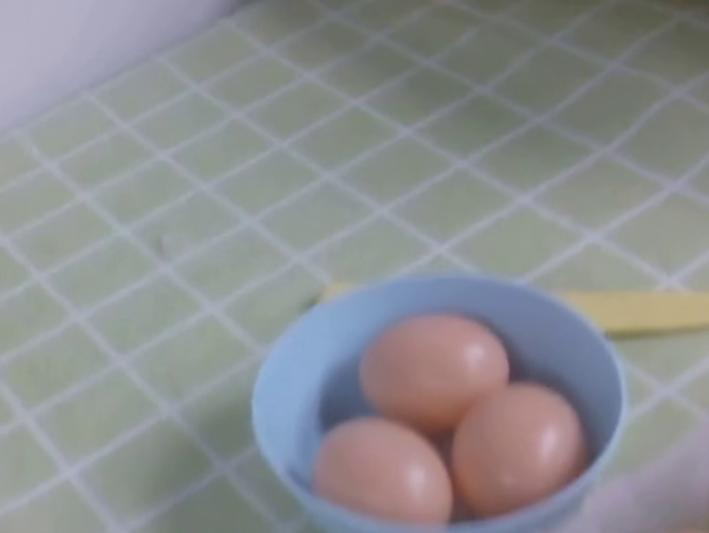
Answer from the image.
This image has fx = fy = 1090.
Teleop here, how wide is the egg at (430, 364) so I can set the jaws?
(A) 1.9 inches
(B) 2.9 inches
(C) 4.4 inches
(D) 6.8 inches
A
